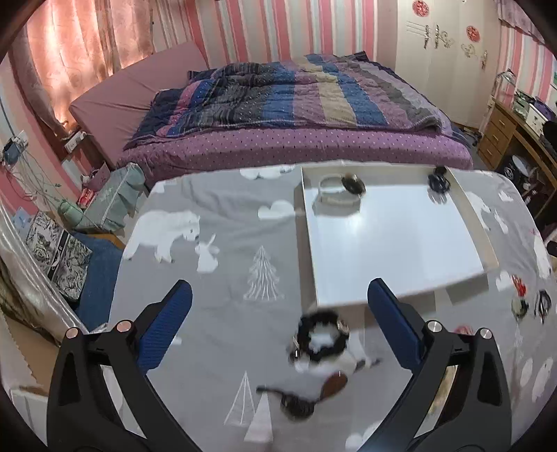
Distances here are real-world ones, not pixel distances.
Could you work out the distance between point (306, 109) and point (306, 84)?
~46.0cm.

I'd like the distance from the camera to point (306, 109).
~102.0cm.

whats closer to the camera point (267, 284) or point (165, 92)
Point (267, 284).

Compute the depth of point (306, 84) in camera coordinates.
~128.3cm.

